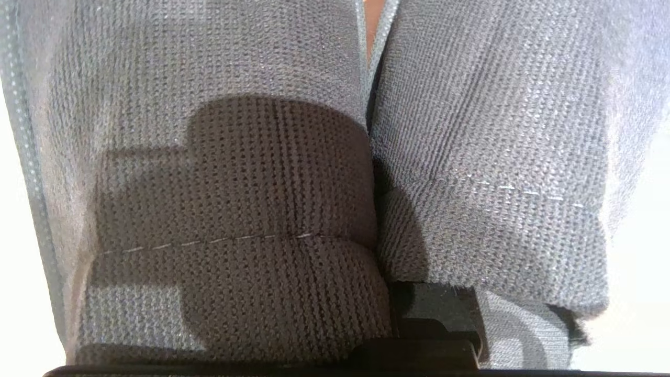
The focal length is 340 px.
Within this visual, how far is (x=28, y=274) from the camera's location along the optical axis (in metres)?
0.298

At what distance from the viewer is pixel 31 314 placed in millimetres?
303
